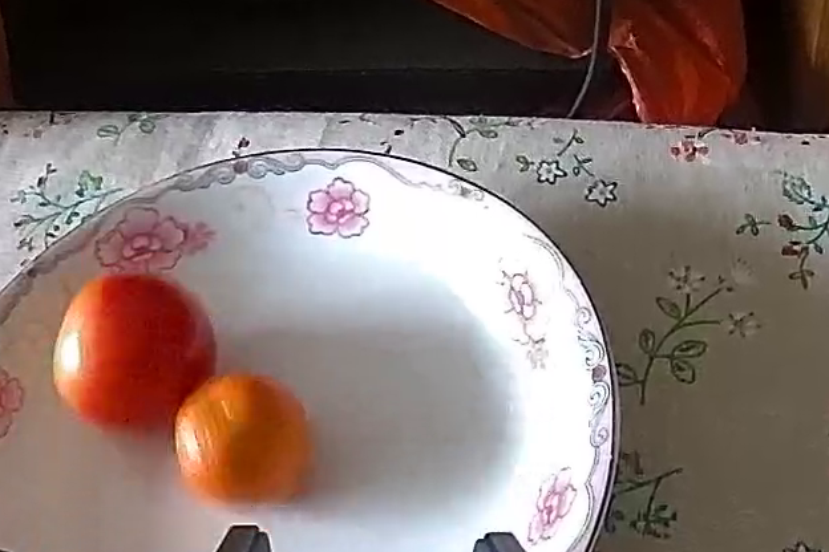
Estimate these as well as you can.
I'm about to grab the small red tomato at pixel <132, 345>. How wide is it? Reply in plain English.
0.043 m or so.
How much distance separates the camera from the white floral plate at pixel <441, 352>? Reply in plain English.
I'd say 0.261 m.
